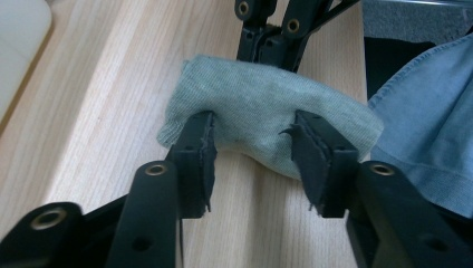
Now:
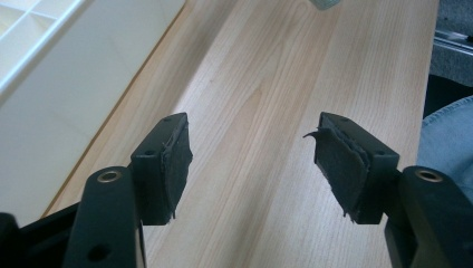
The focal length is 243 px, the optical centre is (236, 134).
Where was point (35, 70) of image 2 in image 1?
out of view
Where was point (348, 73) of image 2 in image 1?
hidden
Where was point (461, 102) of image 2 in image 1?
[410, 65]
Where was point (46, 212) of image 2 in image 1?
out of view
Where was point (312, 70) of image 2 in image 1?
hidden
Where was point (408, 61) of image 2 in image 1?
[338, 36]
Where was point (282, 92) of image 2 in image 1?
hidden
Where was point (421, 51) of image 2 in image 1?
[349, 21]
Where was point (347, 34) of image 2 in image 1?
hidden
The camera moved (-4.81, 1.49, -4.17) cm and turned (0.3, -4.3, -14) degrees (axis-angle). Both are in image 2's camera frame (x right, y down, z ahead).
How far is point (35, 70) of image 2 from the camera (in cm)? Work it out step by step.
In image 1: out of view, so can't triangulate
Estimated depth ~ 11.4 cm
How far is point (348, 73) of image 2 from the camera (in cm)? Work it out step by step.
In image 1: hidden, so can't triangulate
Estimated depth ~ 19.4 cm
